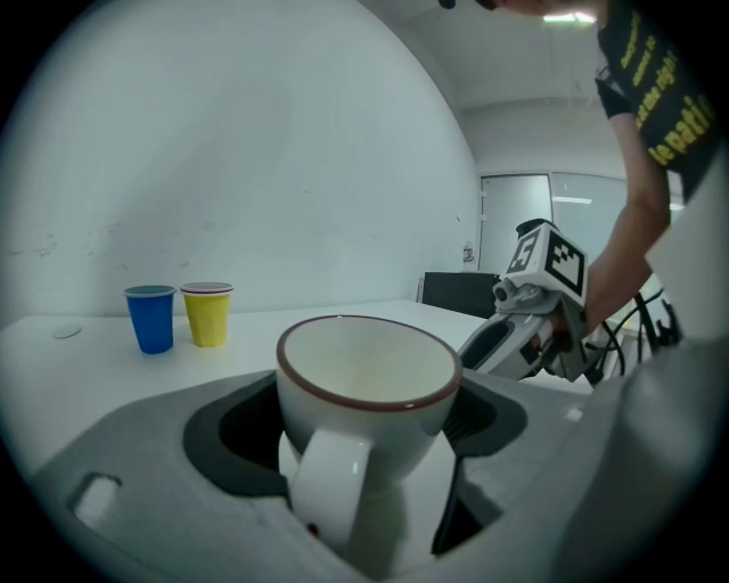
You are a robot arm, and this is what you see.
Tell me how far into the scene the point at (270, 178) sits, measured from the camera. approximately 33.8 centimetres
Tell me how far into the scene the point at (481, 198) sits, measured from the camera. approximately 189.5 centimetres
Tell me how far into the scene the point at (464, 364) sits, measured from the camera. approximately 16.3 centimetres
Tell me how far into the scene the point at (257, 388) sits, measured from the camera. approximately 6.3 centimetres
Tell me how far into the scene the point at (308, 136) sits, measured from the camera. approximately 37.1 centimetres
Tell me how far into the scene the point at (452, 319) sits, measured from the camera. approximately 52.0 centimetres
